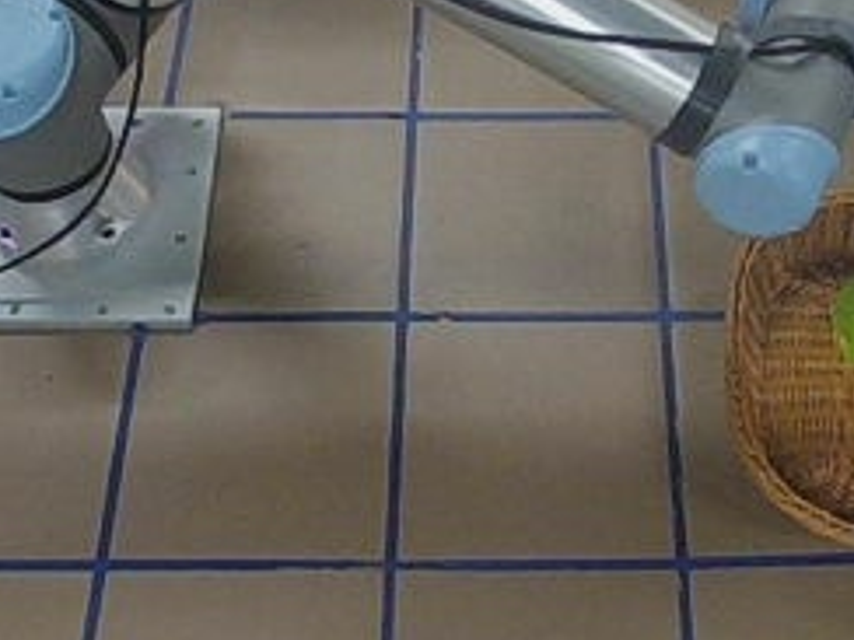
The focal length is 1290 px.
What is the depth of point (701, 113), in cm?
74.3
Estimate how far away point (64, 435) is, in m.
1.126
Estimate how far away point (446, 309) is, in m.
1.187
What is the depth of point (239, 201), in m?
1.254
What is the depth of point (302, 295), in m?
1.195
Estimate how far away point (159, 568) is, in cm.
106.6
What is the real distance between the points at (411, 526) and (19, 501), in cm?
33.3
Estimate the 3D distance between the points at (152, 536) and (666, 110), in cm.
59.1
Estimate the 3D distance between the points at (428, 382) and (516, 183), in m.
0.236
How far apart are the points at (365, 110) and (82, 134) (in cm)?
30.9
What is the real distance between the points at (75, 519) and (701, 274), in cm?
59.5
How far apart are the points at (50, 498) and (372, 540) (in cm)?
27.8
